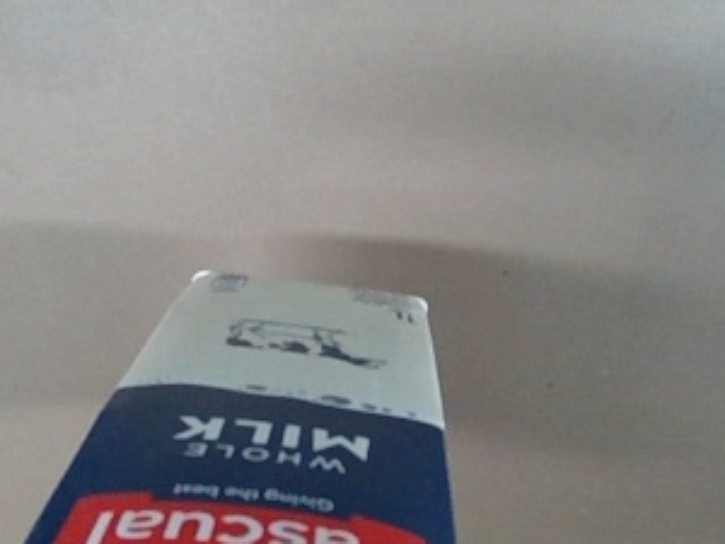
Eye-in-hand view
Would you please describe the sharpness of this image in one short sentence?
The image is somewhat soft and grainy.
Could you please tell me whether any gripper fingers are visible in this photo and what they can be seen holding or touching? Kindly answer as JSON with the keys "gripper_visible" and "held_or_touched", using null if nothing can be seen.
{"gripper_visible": false, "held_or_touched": null}
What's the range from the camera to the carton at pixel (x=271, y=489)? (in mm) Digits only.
139
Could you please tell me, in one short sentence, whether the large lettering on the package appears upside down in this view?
Yes, the large lettering appears upside down.
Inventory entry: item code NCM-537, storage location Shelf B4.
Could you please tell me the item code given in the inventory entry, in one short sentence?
The item code is NCM-537.
